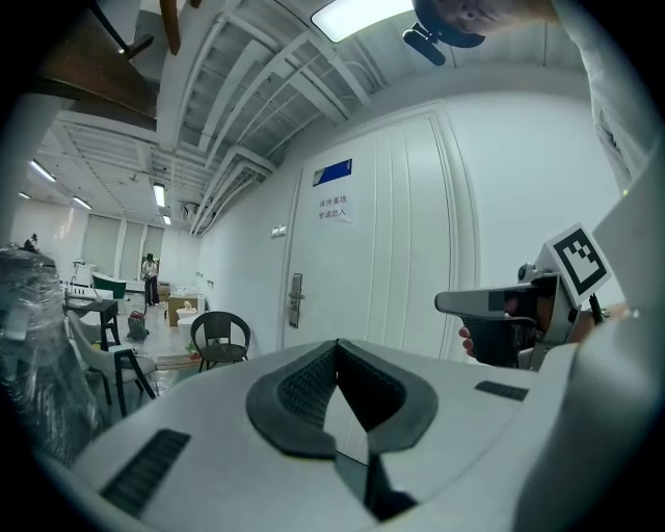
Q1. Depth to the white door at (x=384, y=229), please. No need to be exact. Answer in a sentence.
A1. The camera sees the white door at (x=384, y=229) at a depth of 0.7 m.

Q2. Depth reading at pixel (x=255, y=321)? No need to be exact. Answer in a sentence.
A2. The z-distance from the camera to pixel (x=255, y=321) is 1.4 m.

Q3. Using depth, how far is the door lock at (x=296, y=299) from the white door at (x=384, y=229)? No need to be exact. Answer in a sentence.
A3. The door lock at (x=296, y=299) and the white door at (x=384, y=229) are 0.7 m apart.

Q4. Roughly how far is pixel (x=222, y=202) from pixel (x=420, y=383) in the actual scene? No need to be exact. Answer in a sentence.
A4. A straight line from pixel (x=222, y=202) to pixel (x=420, y=383) would be 3.4 m long.

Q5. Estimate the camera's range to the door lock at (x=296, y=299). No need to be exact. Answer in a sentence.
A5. Measured from the camera, the door lock at (x=296, y=299) is 1.0 m away.

